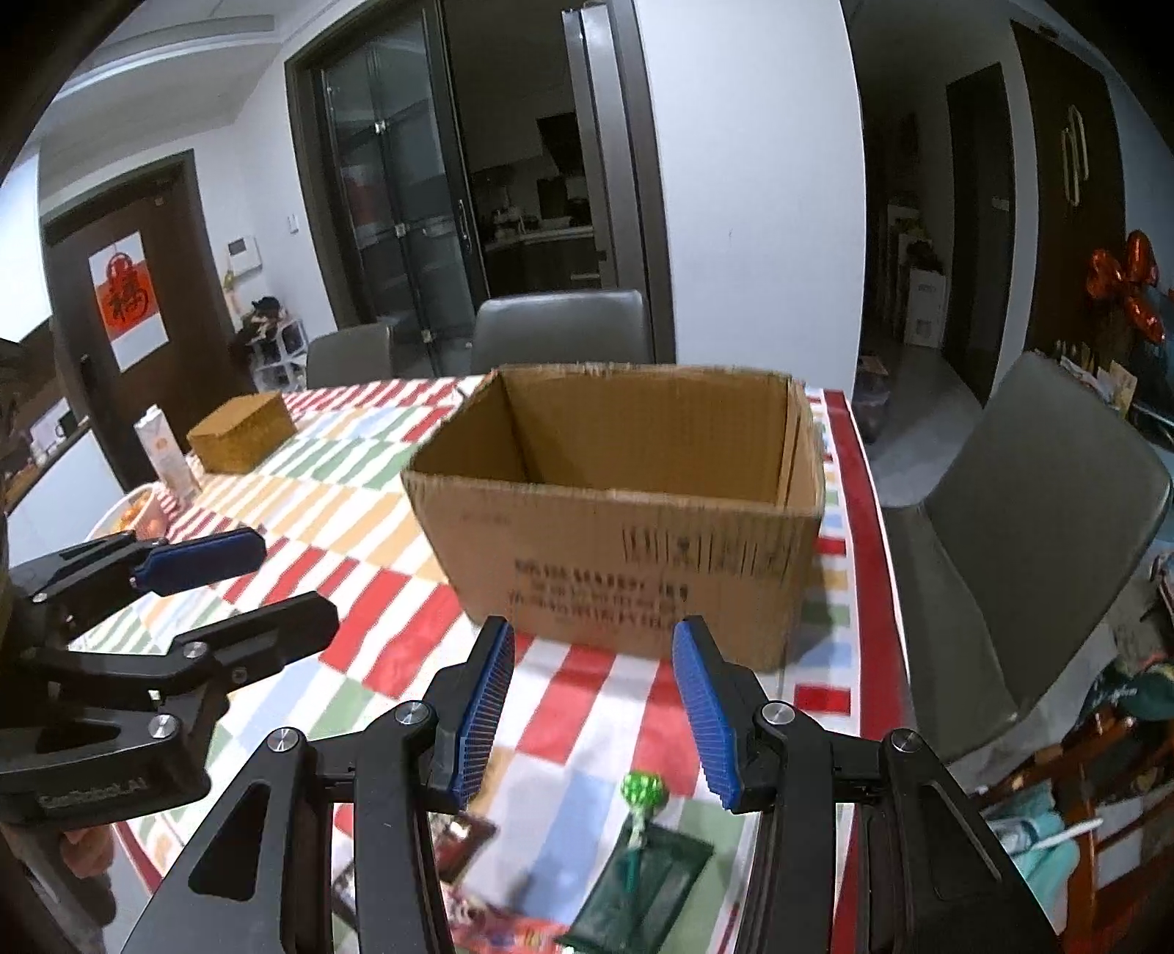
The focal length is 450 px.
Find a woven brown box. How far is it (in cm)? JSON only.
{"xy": [246, 428], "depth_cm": 63.3}
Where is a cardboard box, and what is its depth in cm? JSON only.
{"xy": [593, 505], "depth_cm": 21.3}
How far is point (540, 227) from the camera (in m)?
3.35
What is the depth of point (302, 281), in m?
1.68
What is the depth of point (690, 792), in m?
0.22
